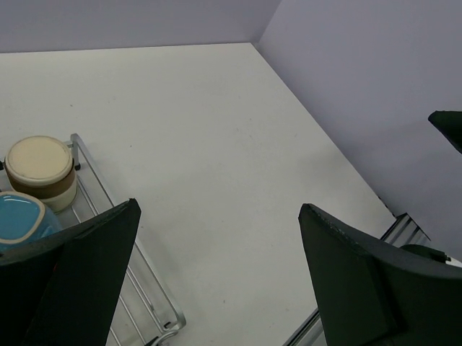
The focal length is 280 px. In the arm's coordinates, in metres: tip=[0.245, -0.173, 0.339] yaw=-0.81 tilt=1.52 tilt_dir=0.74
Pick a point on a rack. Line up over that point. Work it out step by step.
Rack: at (148, 317)
Going straight down, the gripper lands at: (130, 313)
Error right in the image ≈ 0.026 m
Error up in the image ≈ -0.002 m
Image right, in the arm's axes = (cos(yaw), sin(yaw)) = (cos(-0.81), sin(-0.81)) = (0.689, -0.724)
Image up, in the arm's axes = (-sin(yaw), cos(yaw)) = (0.724, 0.689)
Move = error right × image right + error up × image up = 0.026 × (0.689, -0.724) + (-0.002) × (0.724, 0.689) = (0.016, -0.020) m
New position = tip + move = (0.245, -0.173) + (0.016, -0.020) = (0.261, -0.193) m
Distance to move = √(0.016² + (-0.020)²) = 0.026 m
Lined up to begin with (within 0.02 m)? 0.026 ≥ 0.02, so no
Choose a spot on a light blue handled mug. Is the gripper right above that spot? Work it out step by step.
Light blue handled mug: at (27, 221)
Going straight down, the gripper lands at: (130, 313)
Error right in the image ≈ -0.126 m
Error up in the image ≈ 0.044 m
Image right, in the arm's axes = (cos(yaw), sin(yaw)) = (cos(-0.81), sin(-0.81)) = (0.689, -0.724)
Image up, in the arm's axes = (-sin(yaw), cos(yaw)) = (0.724, 0.689)
Move = error right × image right + error up × image up = -0.126 × (0.689, -0.724) + 0.044 × (0.724, 0.689) = (-0.055, 0.122) m
New position = tip + move = (0.245, -0.173) + (-0.055, 0.122) = (0.190, -0.051) m
Distance to move = √((-0.055)² + 0.122²) = 0.134 m
Lined up (within 0.02 m)? 0.134 ≥ 0.02, so no
